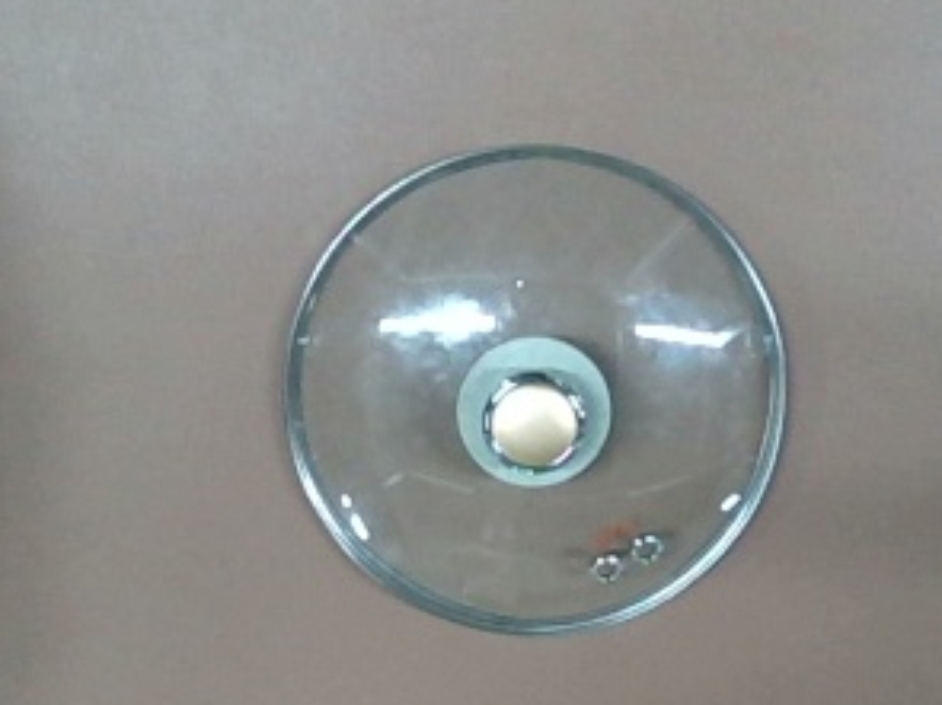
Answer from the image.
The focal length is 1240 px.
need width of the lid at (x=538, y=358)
24.0cm

